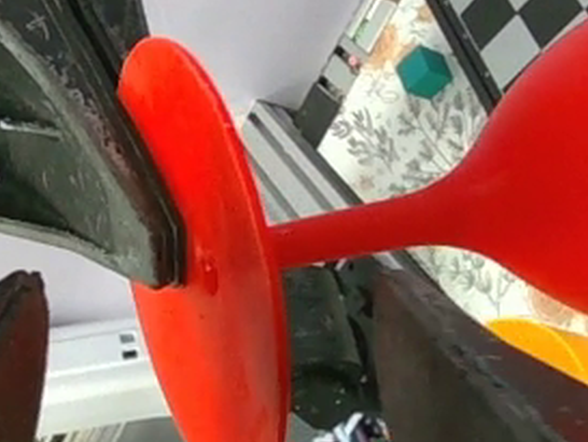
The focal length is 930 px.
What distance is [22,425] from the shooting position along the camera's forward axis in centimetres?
12.7

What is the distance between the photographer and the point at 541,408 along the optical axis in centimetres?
9.1

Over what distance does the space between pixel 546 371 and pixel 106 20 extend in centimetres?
11.3

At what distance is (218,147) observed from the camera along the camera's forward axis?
0.129m

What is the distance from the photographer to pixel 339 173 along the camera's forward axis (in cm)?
74.6

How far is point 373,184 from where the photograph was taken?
70.8cm

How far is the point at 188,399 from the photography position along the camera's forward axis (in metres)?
0.167

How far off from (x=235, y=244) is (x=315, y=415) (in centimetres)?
44.4

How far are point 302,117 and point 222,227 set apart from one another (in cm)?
69.5

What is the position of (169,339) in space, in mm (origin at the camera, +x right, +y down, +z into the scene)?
(-24, 22, 174)

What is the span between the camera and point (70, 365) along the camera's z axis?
0.506m

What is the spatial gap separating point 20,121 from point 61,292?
72.9 cm

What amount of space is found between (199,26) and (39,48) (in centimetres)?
62.8

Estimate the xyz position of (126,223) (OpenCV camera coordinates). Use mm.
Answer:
(-30, 0, 163)

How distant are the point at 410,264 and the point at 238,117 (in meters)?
0.262

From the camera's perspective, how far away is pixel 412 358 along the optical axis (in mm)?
122

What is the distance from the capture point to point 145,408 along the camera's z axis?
0.532 meters

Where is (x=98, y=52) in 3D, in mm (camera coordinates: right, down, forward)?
(-38, -32, 175)
